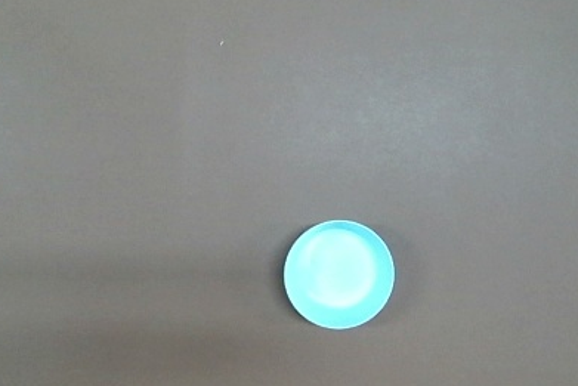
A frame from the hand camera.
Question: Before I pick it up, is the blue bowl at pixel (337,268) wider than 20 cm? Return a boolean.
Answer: false

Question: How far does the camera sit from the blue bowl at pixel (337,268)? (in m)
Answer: 0.649 m

